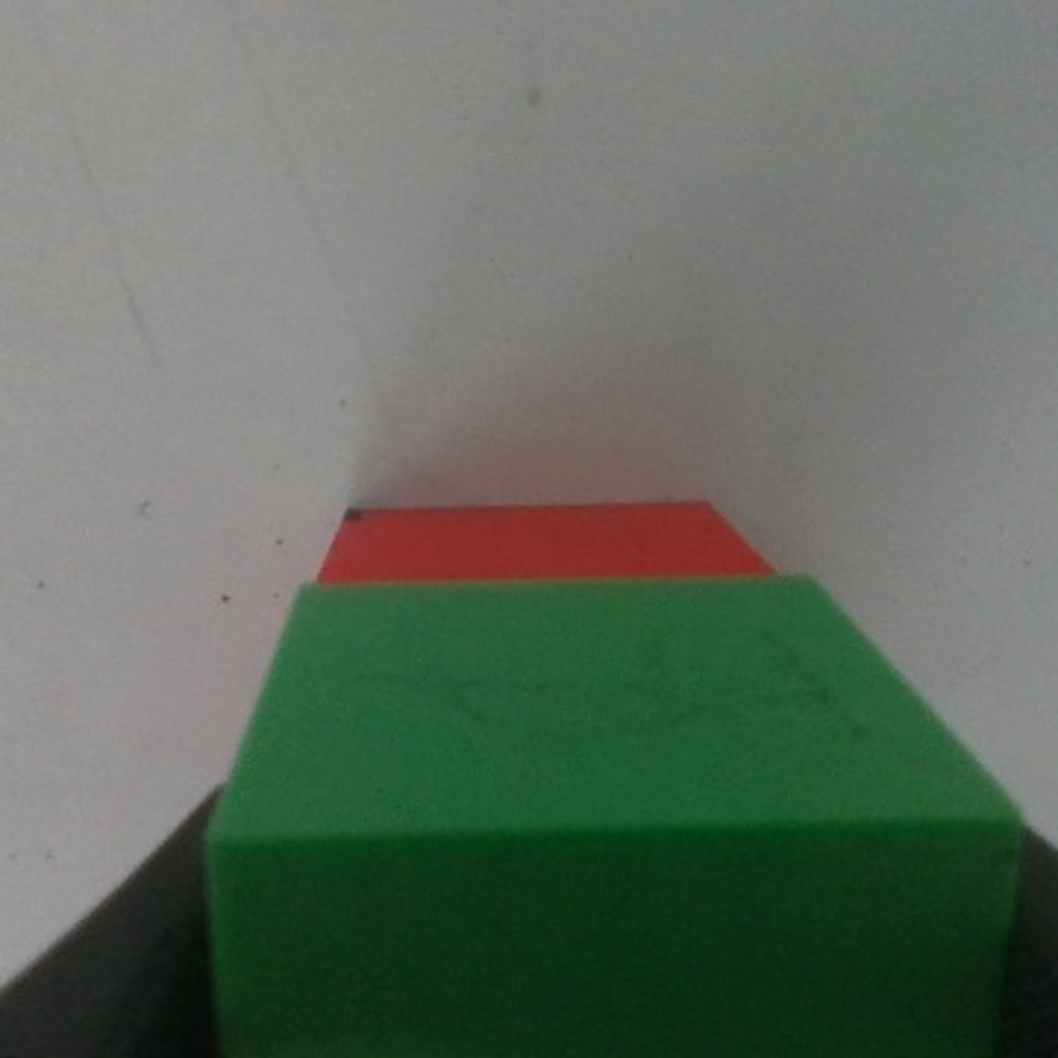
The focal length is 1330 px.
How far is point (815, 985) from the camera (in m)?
0.089
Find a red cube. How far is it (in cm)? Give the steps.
Location: (545, 545)
Endpoints: (329, 546), (744, 538)
Span in pixels = √((744 − 329)² + (546 − 538)²) = 415 px
True span ≈ 5.4 cm
Depth = focal length × true span ÷ span in pixels = 1330 × 5.4 ÷ 415 = 17.3 cm
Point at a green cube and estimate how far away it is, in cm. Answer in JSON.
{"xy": [612, 792], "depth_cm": 9.1}
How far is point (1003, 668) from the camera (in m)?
0.189
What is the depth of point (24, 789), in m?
0.183
